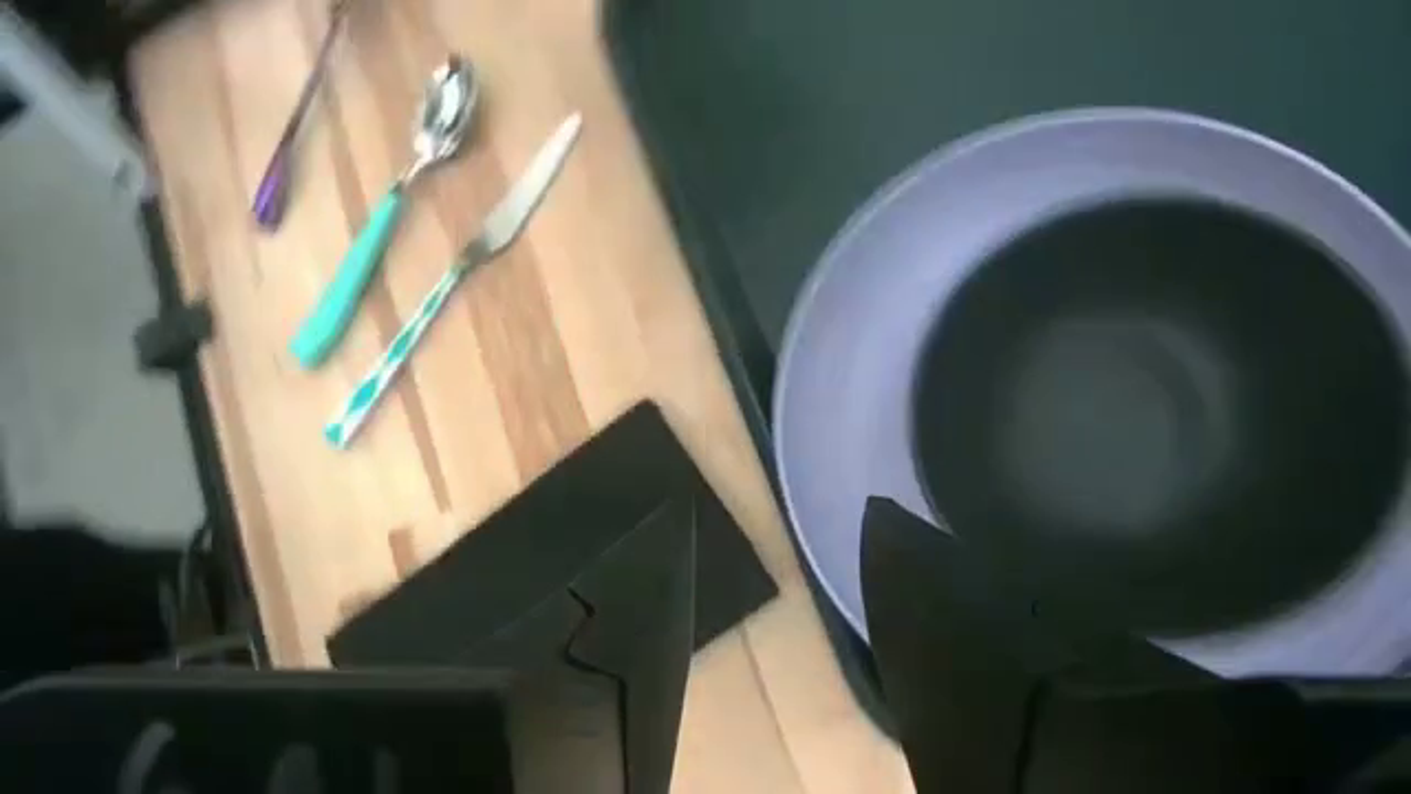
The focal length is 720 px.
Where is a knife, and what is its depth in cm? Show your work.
Pixel: (508, 219)
Edge pixels: (329, 442), (581, 127)
Size in the image = sqrt((581 - 329)^2 + (442 - 127)^2) = 403 px
Actual size: about 22.6 cm
Distance from the camera = focal length * actual size / size in the image = 720 * 22.6 / 403 = 40.4 cm
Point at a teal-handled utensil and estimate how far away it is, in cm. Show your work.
Pixel: (453, 89)
Edge pixels: (310, 366), (469, 66)
Size in the image = sqrt((469 - 310)^2 + (366 - 66)^2) = 340 px
Actual size: about 19.4 cm
Distance from the camera = focal length * actual size / size in the image = 720 * 19.4 / 340 = 41.1 cm
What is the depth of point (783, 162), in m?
0.360
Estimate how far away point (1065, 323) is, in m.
0.291
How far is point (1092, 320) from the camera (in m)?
0.290
